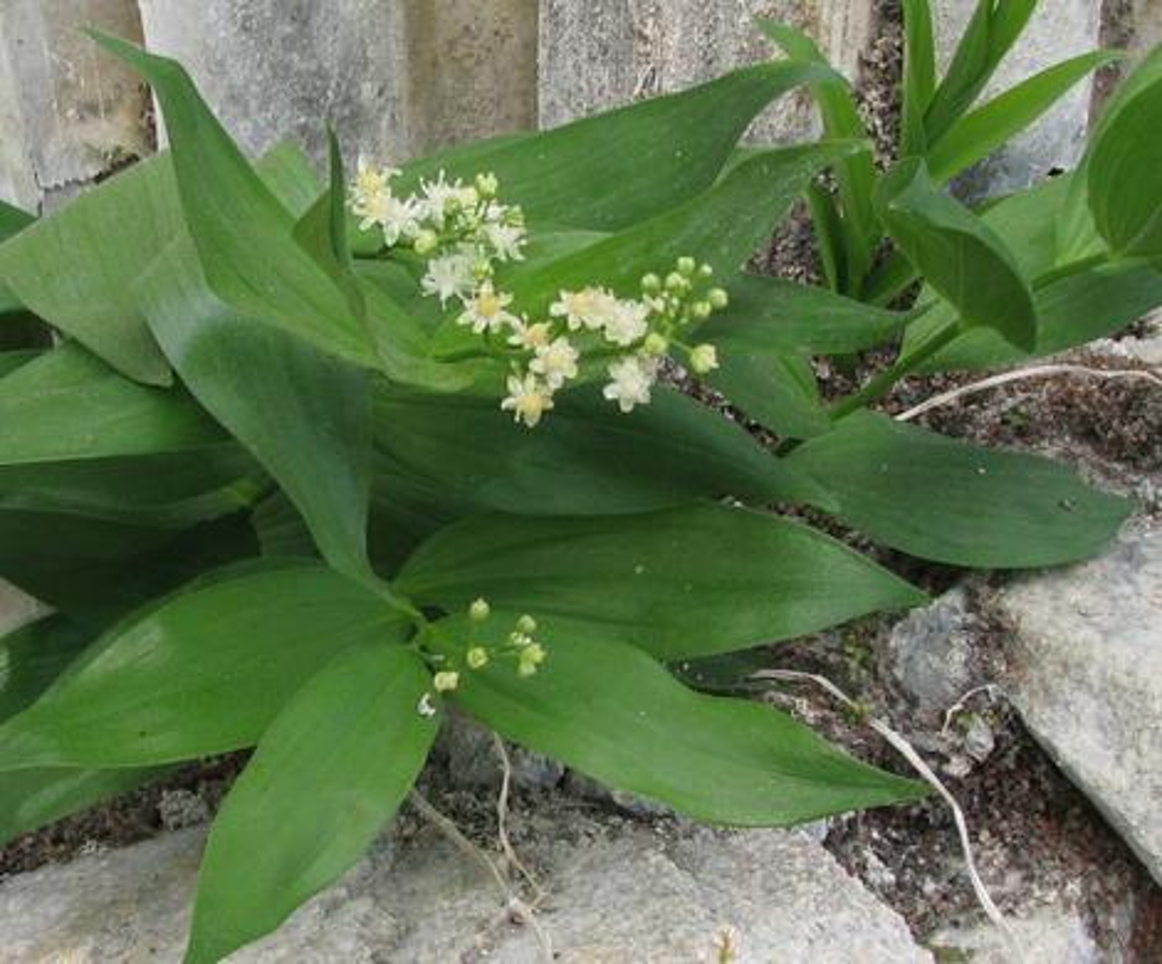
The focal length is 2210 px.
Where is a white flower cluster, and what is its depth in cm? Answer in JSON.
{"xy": [569, 317], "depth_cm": 30.0}
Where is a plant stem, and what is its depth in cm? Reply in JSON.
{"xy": [893, 374], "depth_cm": 36.2}
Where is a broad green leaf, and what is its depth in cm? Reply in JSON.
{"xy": [656, 574], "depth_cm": 33.3}
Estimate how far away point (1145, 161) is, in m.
0.338
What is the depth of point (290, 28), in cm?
44.0
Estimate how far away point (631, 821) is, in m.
0.347
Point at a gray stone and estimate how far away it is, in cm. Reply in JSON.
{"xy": [935, 653], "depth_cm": 37.6}
